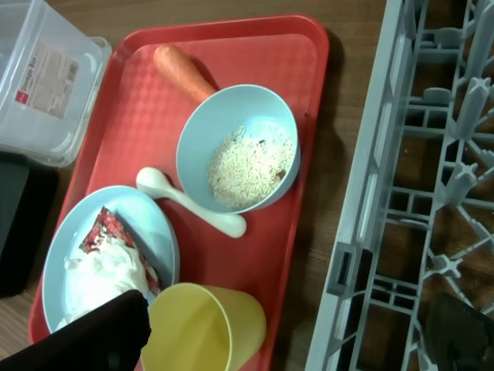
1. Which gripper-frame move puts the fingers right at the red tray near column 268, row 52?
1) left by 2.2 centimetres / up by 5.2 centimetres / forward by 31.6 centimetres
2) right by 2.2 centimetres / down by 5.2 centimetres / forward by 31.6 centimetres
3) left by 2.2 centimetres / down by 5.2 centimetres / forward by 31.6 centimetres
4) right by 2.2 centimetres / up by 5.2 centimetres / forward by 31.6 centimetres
1)
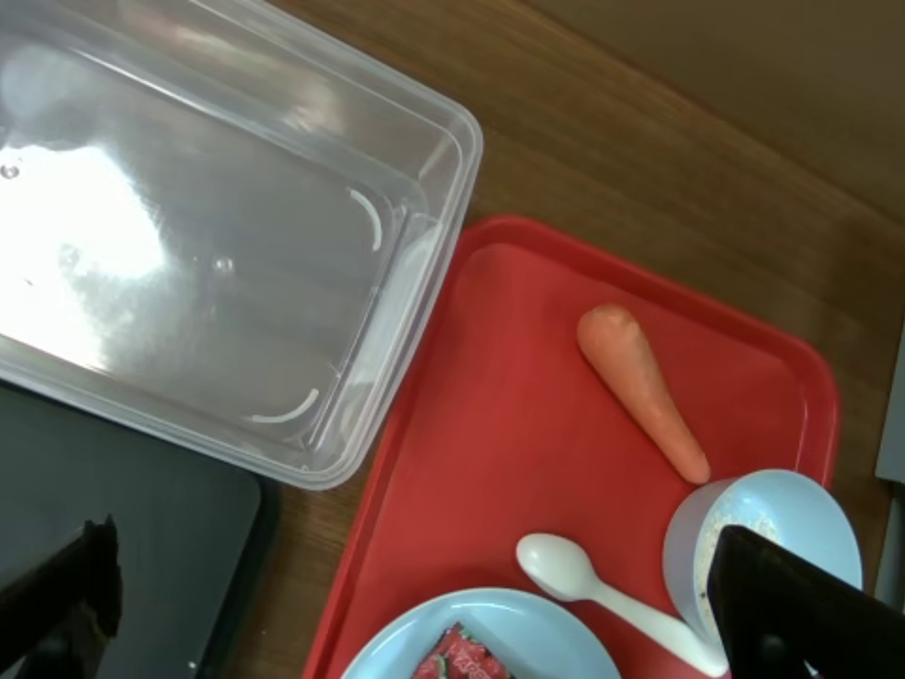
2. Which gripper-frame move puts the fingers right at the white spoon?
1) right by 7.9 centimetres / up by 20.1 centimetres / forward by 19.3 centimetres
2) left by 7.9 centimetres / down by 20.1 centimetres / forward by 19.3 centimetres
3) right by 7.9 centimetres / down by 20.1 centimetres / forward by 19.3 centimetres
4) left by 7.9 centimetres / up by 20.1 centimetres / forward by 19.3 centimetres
3)
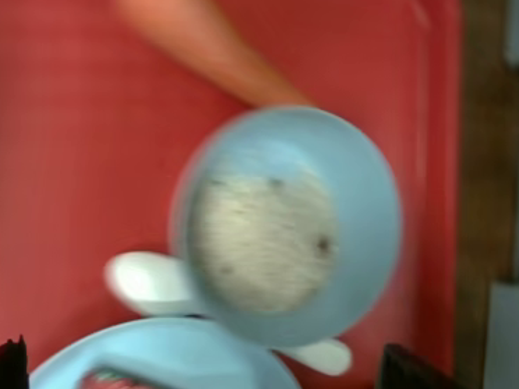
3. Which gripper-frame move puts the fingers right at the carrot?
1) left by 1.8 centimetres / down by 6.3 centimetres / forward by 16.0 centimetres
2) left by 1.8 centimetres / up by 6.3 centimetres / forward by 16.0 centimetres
2)
